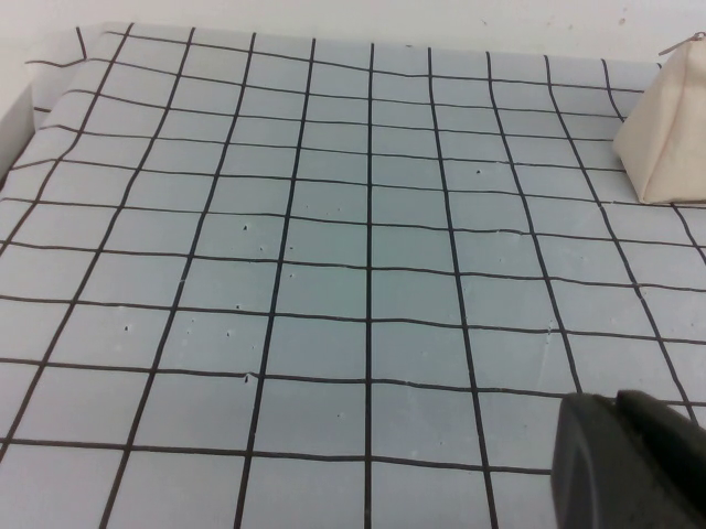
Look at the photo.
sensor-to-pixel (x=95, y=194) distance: 0.402 meters
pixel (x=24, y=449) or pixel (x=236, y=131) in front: pixel (x=24, y=449)
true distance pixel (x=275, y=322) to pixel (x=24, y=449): 0.123 meters
